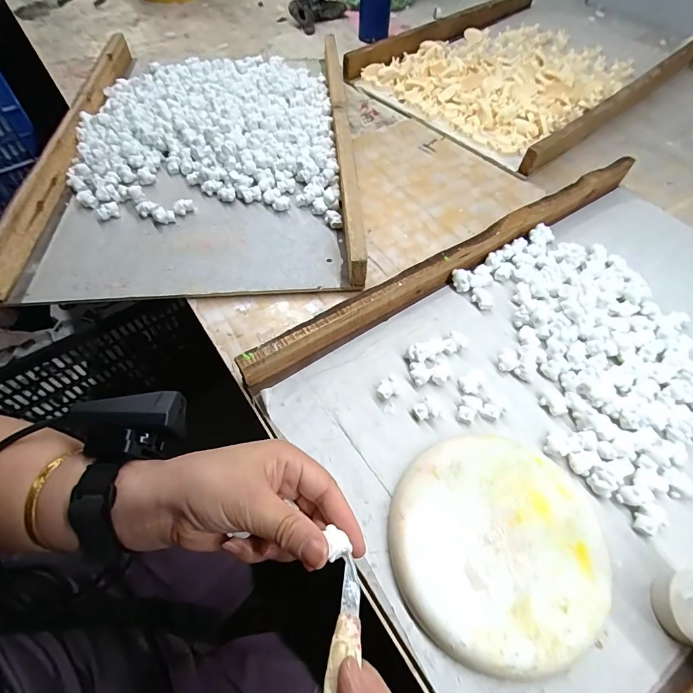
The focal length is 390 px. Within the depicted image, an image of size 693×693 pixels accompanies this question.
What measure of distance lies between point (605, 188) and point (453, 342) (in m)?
0.357

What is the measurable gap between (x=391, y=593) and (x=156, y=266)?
405 millimetres

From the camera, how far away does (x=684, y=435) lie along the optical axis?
1.151 feet

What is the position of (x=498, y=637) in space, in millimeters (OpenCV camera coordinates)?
(103, 197, 266)

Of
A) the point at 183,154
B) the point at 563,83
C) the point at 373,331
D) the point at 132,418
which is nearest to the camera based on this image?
the point at 132,418

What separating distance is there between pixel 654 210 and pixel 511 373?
1.191 feet

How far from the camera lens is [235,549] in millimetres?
248

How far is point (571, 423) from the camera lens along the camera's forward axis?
367mm

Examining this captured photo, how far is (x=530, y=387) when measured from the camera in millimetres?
386

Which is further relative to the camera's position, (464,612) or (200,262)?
(200,262)

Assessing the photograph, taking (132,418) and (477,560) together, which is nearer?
(132,418)

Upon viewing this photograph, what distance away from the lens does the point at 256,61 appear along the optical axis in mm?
722

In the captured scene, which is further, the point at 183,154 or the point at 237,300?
the point at 183,154

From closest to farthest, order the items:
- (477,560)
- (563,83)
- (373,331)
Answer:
(477,560) < (373,331) < (563,83)

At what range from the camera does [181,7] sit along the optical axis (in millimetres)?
880

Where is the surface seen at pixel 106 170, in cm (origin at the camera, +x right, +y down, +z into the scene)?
(-32.0, -23.4, 52.4)

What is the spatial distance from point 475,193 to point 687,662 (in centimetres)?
52.9

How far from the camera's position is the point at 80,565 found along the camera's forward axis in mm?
398

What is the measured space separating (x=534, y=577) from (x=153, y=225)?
53.8 cm

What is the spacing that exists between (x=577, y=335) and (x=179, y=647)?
0.502 meters

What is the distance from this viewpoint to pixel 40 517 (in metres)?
0.244

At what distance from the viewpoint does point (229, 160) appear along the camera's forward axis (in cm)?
53.5

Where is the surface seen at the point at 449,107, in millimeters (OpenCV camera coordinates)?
(173, -401, 659)
